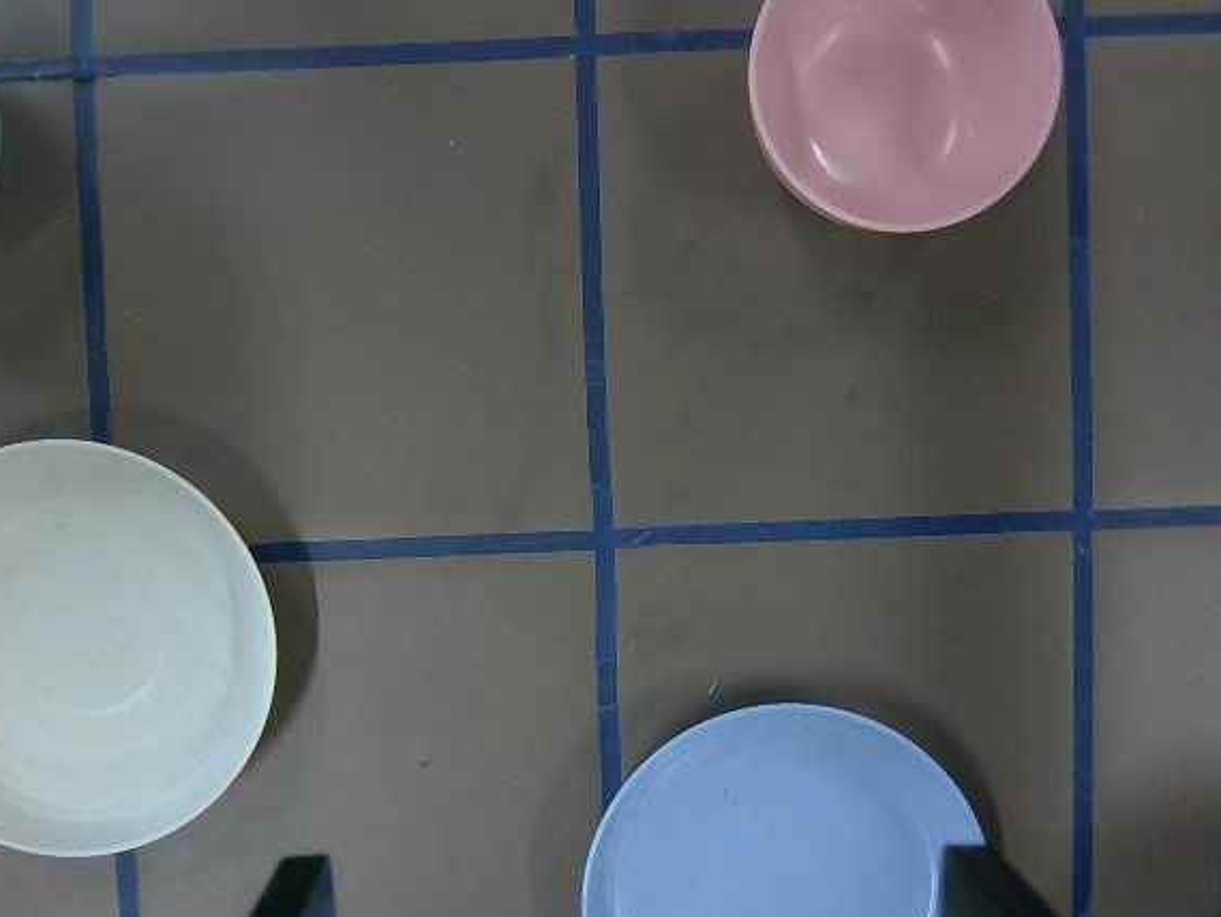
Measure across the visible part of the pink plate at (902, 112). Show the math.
Real size ≈ 13.1 cm
Opposite edges: (755, 115), (1054, 115)
Size in the image = 1054 − 755 = 299 px
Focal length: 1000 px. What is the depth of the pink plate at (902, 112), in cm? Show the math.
Distance from the camera = focal length × real size / size in the image = 1000 × 13.1 / 299 = 43.8 cm
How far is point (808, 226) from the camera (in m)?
0.486
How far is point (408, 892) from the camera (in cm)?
50.5
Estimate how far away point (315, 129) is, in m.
0.481
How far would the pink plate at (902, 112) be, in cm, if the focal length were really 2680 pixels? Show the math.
Distance from the camera = focal length × real size / size in the image = 2680 × 13.1 / 299 = 117.4 cm
